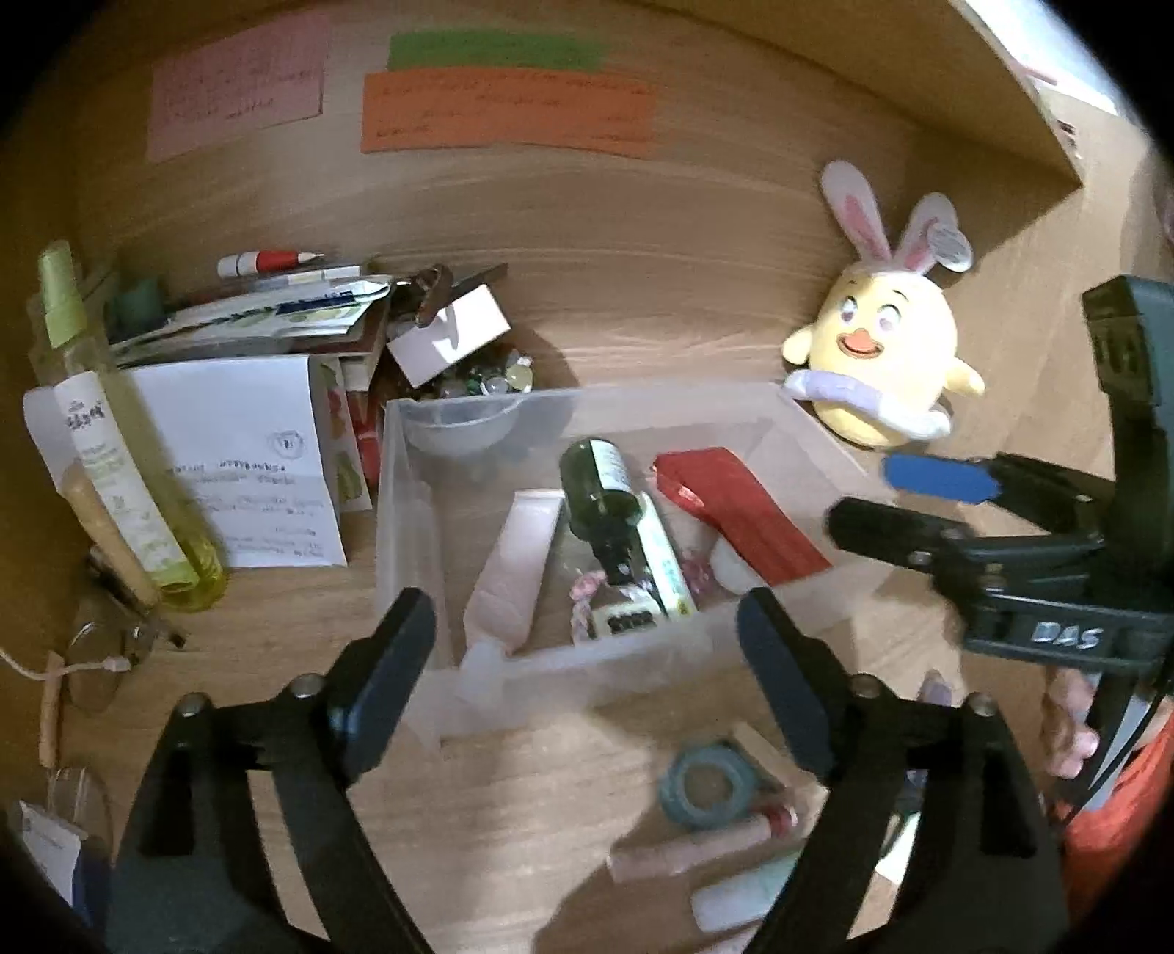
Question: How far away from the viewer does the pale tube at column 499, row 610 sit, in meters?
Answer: Roughly 0.207 meters.

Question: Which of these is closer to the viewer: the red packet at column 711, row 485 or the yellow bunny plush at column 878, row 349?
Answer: The red packet sits closer.

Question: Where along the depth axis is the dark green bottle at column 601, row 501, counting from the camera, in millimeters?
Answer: Estimated at 241 millimeters.

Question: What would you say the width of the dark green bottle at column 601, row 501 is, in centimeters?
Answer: It's about 4.0 centimeters across.

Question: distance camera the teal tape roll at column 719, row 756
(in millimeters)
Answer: Approximately 167 millimeters.

